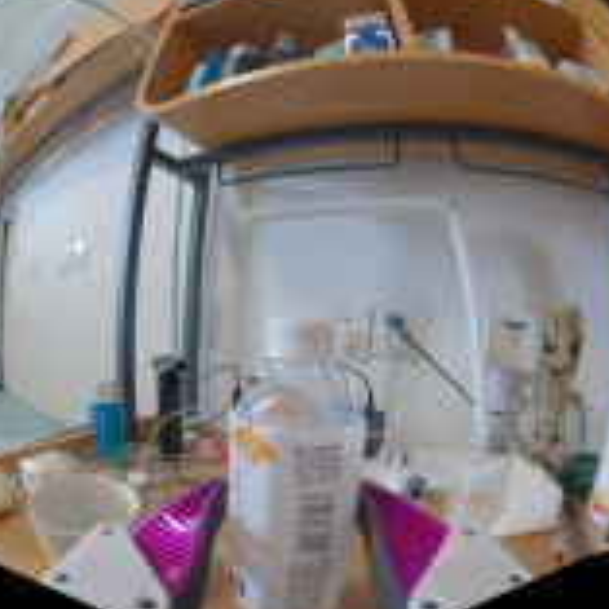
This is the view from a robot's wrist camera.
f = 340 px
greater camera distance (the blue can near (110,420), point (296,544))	the blue can near (110,420)
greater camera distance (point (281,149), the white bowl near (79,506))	point (281,149)
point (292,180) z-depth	60.9 centimeters
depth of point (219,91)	36.5 centimeters
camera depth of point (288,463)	9.9 centimeters
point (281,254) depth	60.5 centimeters
